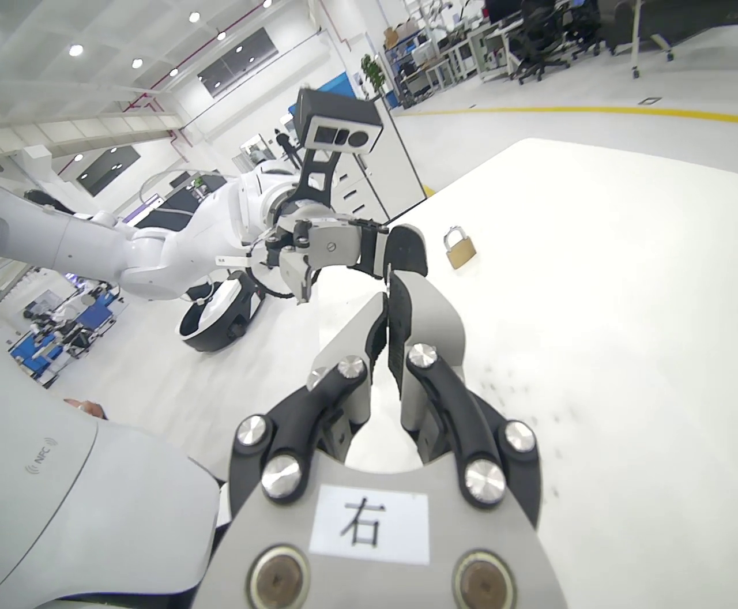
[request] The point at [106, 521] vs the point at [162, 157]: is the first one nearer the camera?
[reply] yes
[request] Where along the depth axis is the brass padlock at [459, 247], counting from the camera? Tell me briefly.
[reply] Approximately 416 mm.
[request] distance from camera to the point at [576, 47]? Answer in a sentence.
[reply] Its depth is about 3316 mm.
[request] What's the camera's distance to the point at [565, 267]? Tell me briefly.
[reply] 319 mm or so.
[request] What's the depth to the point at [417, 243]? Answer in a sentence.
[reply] It's 197 mm away.
